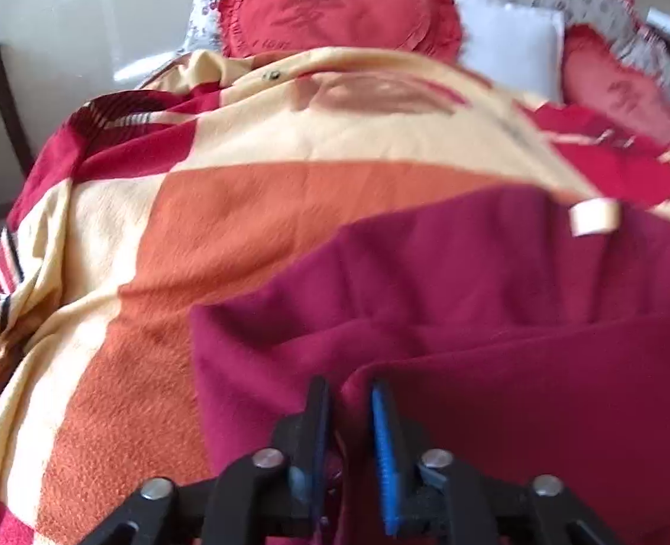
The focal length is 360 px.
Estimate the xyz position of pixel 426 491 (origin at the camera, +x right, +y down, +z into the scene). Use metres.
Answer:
(0.020, 0.048, 0.067)

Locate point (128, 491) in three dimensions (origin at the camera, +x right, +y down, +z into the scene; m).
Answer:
(-0.090, 0.091, 0.115)

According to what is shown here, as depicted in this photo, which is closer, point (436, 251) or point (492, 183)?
point (436, 251)

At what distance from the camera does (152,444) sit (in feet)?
0.43

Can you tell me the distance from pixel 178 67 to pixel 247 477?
42.6 cm

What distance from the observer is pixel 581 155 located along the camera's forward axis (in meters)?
0.28

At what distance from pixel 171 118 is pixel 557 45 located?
0.76m

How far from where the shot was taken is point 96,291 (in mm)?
174

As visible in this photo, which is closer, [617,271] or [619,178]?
[617,271]

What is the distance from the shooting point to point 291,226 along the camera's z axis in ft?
0.62

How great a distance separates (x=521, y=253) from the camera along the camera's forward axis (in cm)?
16.6

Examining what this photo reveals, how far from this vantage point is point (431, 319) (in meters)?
0.16

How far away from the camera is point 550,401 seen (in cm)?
12.3

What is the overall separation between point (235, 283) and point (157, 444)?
8.8 centimetres

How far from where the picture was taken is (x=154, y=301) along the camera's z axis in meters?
0.17

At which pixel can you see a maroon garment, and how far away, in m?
[538,316], 0.158 m

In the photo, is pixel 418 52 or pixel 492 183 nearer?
pixel 492 183

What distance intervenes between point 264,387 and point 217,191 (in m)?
0.13
